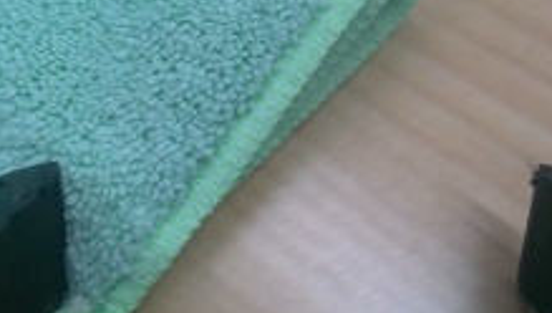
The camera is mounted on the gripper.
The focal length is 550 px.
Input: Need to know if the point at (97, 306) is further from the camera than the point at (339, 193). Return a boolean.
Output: false
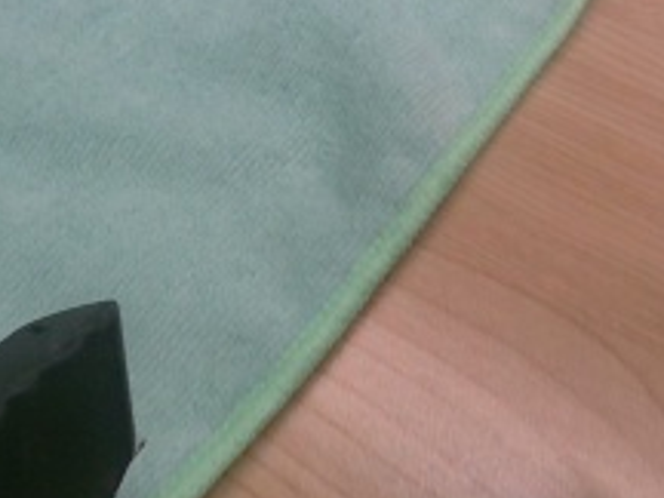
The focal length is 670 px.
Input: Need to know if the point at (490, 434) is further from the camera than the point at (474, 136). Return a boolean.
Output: false
